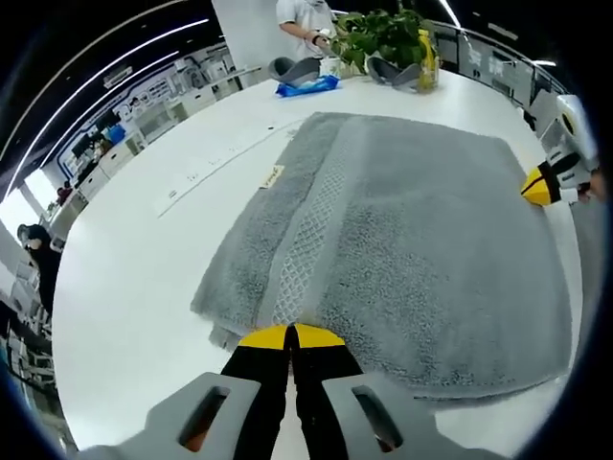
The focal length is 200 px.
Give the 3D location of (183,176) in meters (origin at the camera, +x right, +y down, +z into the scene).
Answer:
(-0.195, -0.096, 0.295)

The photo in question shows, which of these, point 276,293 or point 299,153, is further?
point 299,153

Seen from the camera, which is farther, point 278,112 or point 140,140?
point 140,140

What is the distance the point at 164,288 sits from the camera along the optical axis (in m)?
0.163

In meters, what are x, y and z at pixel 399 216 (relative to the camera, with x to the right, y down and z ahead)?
(0.081, -0.014, 0.149)

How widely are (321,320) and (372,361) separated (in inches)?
1.61

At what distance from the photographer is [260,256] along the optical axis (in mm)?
154

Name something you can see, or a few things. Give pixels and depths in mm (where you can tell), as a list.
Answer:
- yellow bottle (425,53)
- potted green plant (378,34)
- large white round table (144,259): 195 mm
- blue packet (306,86): 445 mm
- small tan label (272,175): 229 mm
- grey towel (402,230): 140 mm

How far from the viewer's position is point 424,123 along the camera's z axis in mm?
251

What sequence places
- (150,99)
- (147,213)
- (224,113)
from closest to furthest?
(147,213), (224,113), (150,99)

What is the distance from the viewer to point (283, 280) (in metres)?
0.136

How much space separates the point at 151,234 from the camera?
0.221m

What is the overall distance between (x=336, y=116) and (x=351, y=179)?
0.591 feet

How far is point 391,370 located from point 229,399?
0.089m

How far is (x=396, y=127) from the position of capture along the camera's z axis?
0.247m

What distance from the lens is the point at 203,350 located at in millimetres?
122

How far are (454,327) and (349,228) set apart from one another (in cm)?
10.7

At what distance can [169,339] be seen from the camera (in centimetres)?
12.9
